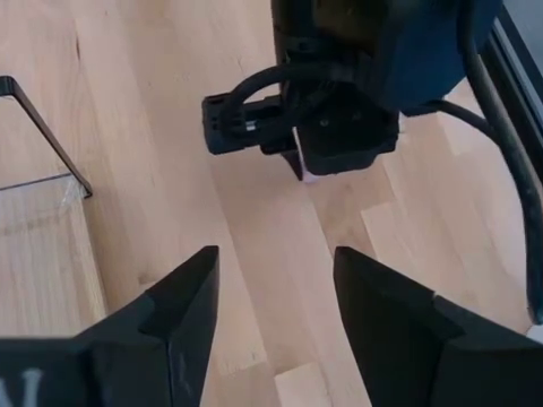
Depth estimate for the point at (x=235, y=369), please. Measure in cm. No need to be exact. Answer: 34 centimetres.
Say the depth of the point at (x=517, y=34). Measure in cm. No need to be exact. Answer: 49 centimetres.
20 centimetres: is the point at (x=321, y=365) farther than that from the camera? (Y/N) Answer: Y.
